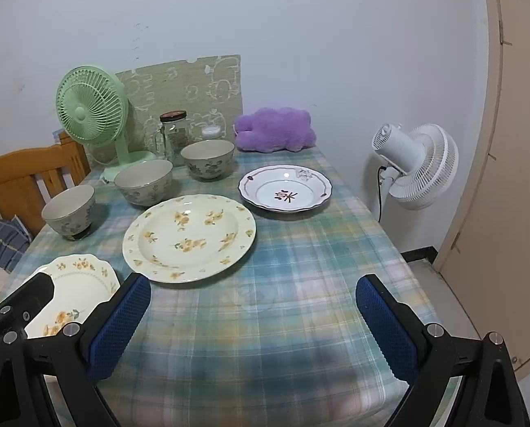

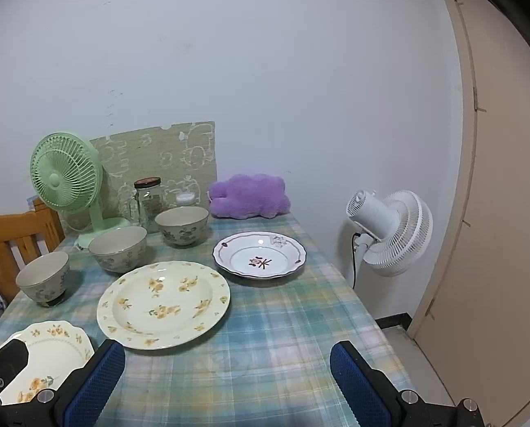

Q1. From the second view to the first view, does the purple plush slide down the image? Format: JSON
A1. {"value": "no"}

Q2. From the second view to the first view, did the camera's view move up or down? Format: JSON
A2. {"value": "down"}

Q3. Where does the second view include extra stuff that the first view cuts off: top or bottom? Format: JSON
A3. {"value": "top"}

